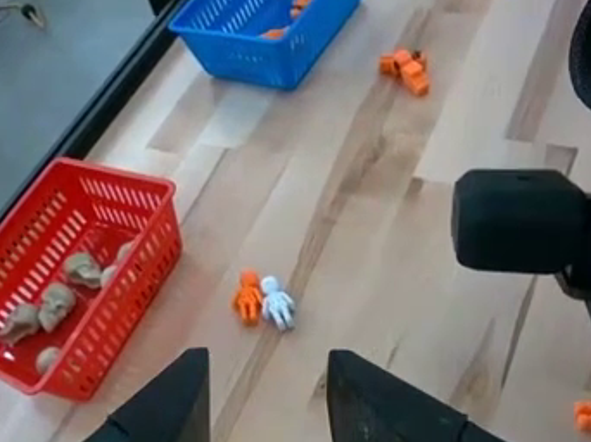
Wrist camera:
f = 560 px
Q1. Whether the blue basket located at x=298, y=37 is to the gripper's right. (Y/N)
A1. Y

Q2. Does the white trinket located at x=279, y=306 lie on the left-hand or right-hand side of the gripper?
A2. Right!

Q3. tcp to the white trinket located at x=279, y=306 along the approach axis, how far
Use inches.
A3. 8.2 inches ahead.

Q4. For pointing straight at the blue basket located at x=298, y=37, is the needed shift up or down in the camera frame?
A4. Up, toward the blue basket located at x=298, y=37.

